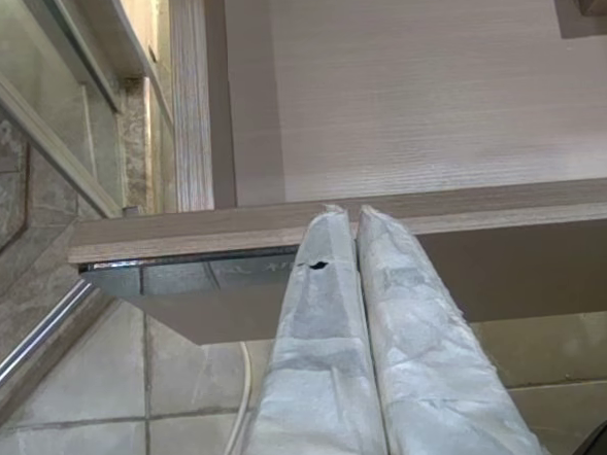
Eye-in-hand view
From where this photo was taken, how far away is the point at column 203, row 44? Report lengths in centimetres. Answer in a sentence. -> From where the picture was taken, the point at column 203, row 44 is about 29.6 cm away.
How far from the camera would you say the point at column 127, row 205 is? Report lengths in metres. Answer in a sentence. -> The range from the camera to the point at column 127, row 205 is 0.599 m.
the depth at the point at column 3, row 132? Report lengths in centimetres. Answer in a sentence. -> The point at column 3, row 132 appears at a camera distance of 63.3 cm.
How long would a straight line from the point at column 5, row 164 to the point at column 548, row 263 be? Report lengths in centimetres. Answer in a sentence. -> Between the point at column 5, row 164 and the point at column 548, row 263, the distance is 52.9 cm.
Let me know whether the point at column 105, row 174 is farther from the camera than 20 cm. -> yes
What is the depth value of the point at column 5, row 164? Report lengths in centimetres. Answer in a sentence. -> Looking through the camera, the point at column 5, row 164 is about 62.5 cm away.
